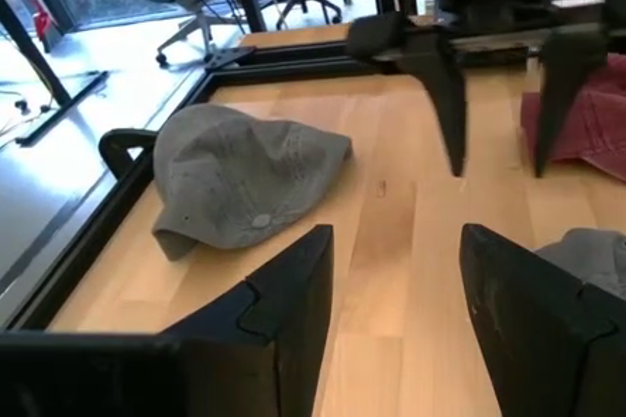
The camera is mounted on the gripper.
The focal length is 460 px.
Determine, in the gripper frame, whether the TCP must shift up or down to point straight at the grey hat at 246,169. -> Go down.
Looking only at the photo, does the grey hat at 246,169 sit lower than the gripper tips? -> No.
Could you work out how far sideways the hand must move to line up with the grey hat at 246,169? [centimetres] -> Roughly 11.3 centimetres to the left.
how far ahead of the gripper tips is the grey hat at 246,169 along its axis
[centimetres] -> 31.4 centimetres in the pointing direction.
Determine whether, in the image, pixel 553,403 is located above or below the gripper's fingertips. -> In the image, pixel 553,403 is below the gripper's fingertips.
